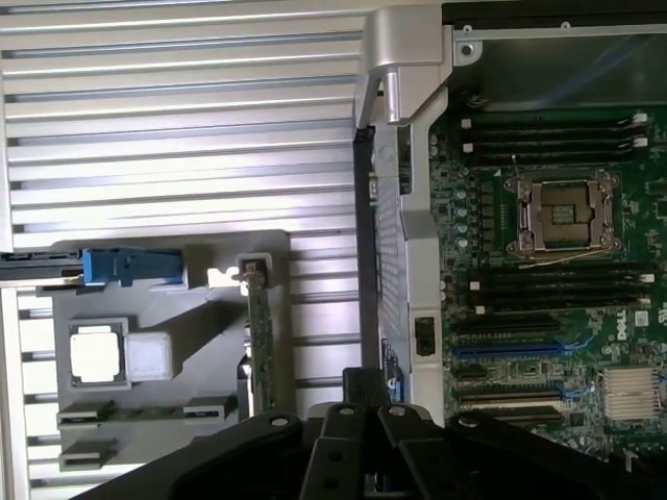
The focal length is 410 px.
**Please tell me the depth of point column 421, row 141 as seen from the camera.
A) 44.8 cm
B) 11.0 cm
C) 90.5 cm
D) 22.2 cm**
D

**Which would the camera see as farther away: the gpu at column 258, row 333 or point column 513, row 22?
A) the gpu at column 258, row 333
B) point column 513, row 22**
A

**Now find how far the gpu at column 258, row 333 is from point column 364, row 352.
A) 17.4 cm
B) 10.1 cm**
B

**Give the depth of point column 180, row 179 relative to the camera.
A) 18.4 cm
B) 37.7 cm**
B

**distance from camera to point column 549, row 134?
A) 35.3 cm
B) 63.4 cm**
A

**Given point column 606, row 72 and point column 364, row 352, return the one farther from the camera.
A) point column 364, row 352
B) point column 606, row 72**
A

